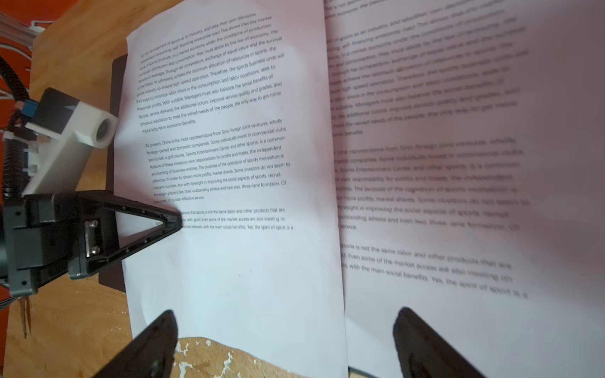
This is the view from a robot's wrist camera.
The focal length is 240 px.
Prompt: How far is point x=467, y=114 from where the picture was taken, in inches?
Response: 5.8 in

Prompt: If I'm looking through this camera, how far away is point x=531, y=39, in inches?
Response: 5.4 in

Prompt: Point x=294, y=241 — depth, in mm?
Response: 189 mm

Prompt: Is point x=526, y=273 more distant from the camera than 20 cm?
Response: no

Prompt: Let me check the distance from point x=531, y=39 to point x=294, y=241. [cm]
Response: 18.3 cm

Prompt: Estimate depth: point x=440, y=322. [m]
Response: 0.148 m

